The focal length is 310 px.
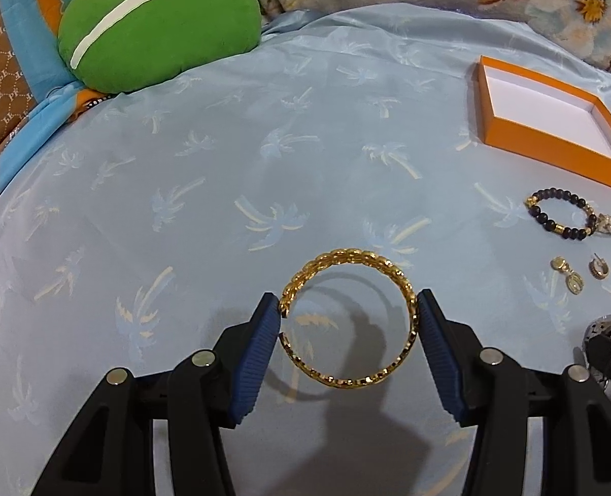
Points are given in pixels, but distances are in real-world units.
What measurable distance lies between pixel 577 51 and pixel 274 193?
0.621 meters

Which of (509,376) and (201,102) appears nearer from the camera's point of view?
(509,376)

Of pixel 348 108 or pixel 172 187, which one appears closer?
pixel 172 187

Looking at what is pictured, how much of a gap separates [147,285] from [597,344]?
26.3 cm

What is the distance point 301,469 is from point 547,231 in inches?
8.58

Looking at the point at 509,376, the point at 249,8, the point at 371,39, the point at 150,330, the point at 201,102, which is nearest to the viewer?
the point at 509,376

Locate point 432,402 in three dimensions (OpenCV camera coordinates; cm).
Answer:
(5.5, 7.3, 12.3)

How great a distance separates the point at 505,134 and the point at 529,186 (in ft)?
0.187

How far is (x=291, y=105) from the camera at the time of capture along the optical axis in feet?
0.972

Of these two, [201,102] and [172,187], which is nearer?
[172,187]

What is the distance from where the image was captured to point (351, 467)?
4.28 inches

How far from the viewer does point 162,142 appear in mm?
270

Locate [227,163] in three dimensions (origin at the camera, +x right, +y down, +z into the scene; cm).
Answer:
(-6.4, -6.7, 24.0)

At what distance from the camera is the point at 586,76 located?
11.22 inches

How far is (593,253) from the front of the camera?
0.520 feet

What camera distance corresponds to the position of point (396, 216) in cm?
19.5

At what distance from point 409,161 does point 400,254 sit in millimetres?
94

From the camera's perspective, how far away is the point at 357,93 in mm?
310

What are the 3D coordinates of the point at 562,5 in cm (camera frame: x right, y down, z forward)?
(42.7, -40.8, 26.7)

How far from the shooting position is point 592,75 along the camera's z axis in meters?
0.279

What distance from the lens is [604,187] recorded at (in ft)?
0.658

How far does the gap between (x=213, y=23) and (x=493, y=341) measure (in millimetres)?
521

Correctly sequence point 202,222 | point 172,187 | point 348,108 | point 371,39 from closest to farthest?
point 202,222 < point 172,187 < point 348,108 < point 371,39
